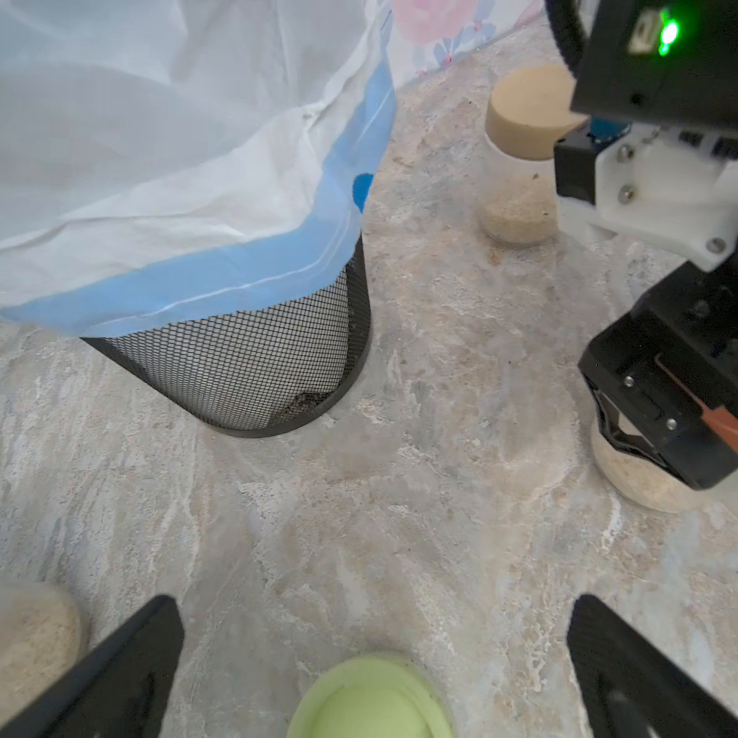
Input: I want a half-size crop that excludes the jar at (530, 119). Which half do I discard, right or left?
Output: right
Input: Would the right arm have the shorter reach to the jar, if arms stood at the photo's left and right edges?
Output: yes
